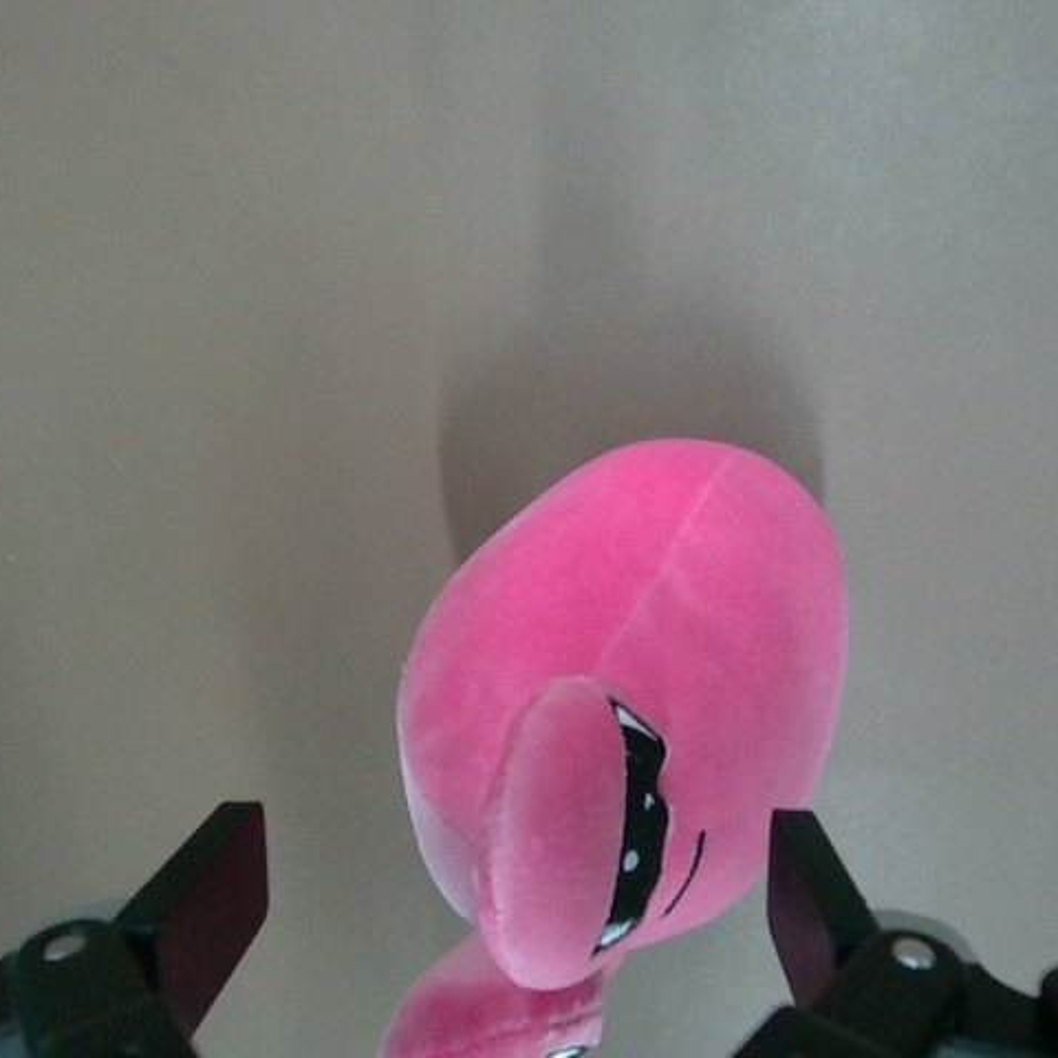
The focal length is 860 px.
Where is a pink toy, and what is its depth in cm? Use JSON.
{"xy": [702, 682], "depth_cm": 22.6}
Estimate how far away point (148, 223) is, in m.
0.355
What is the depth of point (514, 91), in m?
0.311
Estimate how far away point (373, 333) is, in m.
0.348
